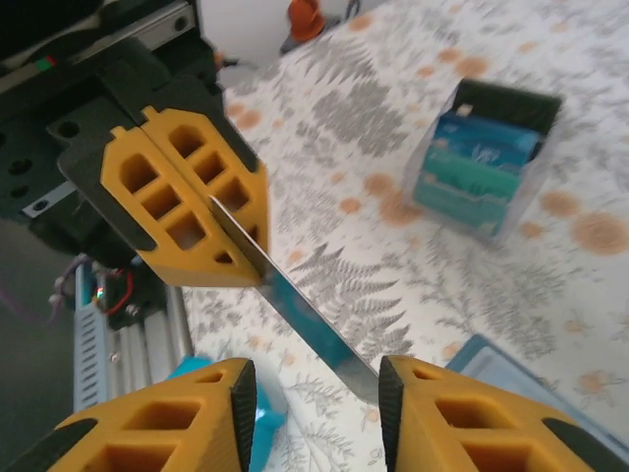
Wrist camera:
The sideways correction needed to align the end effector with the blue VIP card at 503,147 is 16.5 cm right.
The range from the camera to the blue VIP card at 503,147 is 34.0 cm.
